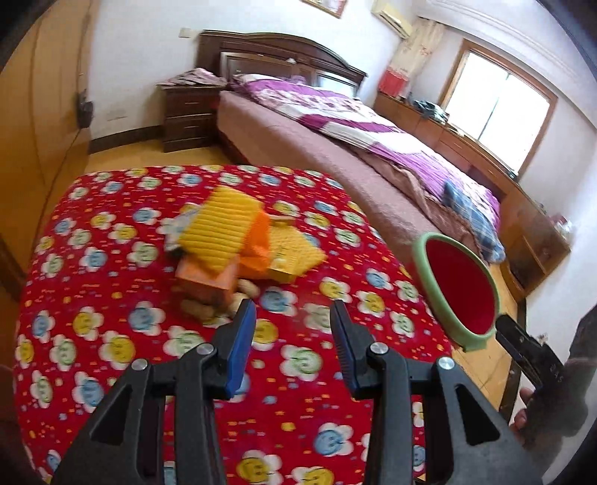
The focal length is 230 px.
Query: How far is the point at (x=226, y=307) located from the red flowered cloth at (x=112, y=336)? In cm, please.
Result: 12.7 cm
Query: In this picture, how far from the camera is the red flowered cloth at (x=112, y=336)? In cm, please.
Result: 15.7 cm
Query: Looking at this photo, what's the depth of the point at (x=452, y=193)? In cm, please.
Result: 66.7 cm
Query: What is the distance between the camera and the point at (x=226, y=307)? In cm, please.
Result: 21.1 cm
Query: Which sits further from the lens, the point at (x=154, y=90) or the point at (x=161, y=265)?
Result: the point at (x=154, y=90)
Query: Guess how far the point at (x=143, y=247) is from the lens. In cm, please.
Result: 23.9 cm
